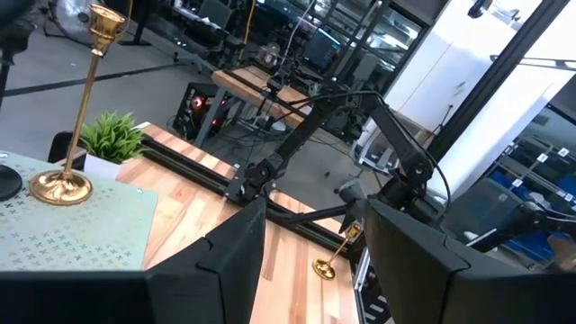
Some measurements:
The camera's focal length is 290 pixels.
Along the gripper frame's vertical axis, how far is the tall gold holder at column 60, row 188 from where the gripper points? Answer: 10.1 cm down
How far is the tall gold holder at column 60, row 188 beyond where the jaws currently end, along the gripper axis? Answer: 24.3 cm
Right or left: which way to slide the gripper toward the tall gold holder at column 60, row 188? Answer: left
